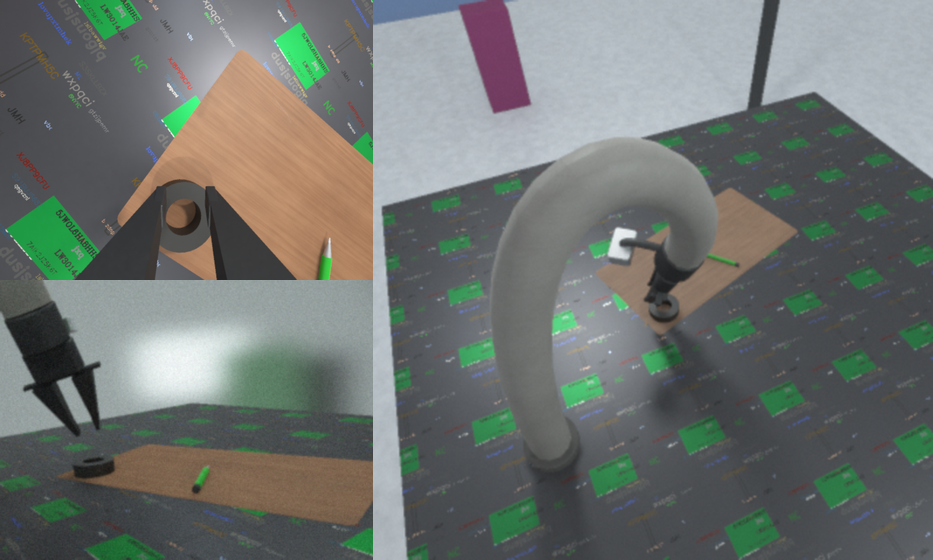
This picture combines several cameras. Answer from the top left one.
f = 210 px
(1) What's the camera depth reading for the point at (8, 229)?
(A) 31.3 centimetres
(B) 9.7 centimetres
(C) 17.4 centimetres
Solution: C
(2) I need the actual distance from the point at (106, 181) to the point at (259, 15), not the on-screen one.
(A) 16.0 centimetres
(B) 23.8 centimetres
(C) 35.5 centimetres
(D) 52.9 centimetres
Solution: B
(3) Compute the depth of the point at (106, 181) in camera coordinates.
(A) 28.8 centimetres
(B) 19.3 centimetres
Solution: B
